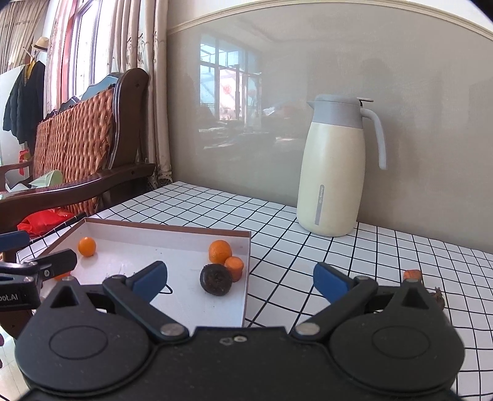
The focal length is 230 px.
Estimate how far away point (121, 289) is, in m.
0.074
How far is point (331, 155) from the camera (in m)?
0.382
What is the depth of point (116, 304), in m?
0.069
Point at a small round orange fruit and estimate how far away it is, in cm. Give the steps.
Position in the image: (219, 250)
Endpoints: (208, 252), (231, 252)
Span in the image = 231 - 208 = 23 px
Real span ~ 3.5 cm
Depth = focal length * real span / span in the image = 230 * 3.5 / 23 = 35.0 cm
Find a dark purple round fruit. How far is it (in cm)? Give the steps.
Position in the image: (216, 280)
Endpoints: (200, 274), (231, 284)
Span in the image = sqrt((231 - 200)**2 + (284 - 274)**2) = 33 px
Real span ~ 4.3 cm
Depth = focal length * real span / span in the image = 230 * 4.3 / 33 = 30.0 cm
